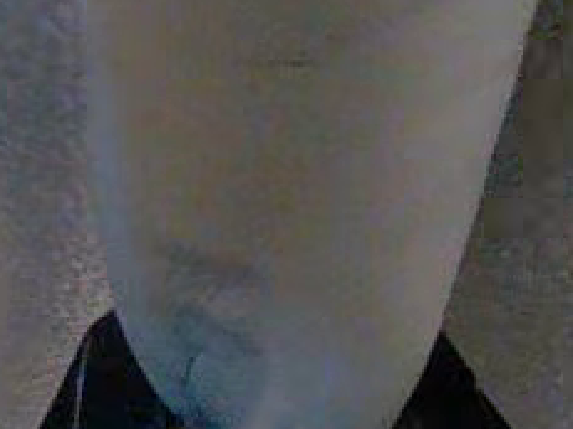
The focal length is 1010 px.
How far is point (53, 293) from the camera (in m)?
0.119
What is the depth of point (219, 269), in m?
0.062
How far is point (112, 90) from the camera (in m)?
0.061
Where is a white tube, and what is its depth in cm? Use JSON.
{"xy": [306, 13], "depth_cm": 5.4}
